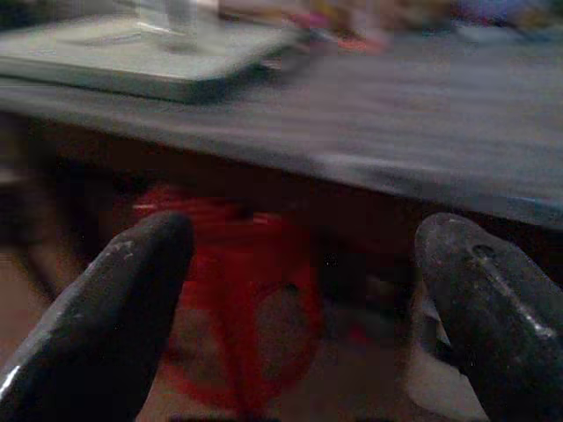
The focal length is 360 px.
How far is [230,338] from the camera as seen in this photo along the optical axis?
541 millimetres

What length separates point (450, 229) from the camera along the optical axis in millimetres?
91

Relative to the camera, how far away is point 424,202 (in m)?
0.194

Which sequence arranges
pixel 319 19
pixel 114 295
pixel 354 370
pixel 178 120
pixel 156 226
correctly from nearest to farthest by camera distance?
pixel 114 295
pixel 156 226
pixel 178 120
pixel 319 19
pixel 354 370

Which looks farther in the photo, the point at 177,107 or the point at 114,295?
the point at 177,107

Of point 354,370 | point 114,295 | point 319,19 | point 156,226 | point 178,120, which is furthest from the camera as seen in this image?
point 354,370

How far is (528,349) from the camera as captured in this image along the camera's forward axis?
2.37 inches

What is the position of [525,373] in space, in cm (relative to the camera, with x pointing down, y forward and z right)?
(2.8, 6.1, 4.1)

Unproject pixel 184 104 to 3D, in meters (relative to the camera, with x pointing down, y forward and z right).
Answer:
(-0.080, 0.271, -0.076)

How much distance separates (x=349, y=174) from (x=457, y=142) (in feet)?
0.238

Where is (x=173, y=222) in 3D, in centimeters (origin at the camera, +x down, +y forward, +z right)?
(0.3, 8.9, -2.8)

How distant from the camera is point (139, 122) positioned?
25.2cm

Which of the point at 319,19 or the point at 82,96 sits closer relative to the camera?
the point at 82,96

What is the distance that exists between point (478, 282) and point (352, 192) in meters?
0.141

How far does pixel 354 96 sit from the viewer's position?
0.906ft

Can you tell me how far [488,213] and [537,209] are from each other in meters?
0.021

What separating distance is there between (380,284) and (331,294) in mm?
142

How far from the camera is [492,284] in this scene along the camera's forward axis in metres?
0.069

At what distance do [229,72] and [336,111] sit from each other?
0.335 feet

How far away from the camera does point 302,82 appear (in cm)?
30.2

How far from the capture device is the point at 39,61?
1.018 feet

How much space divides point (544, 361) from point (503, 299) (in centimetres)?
1.1

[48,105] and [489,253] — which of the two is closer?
[489,253]
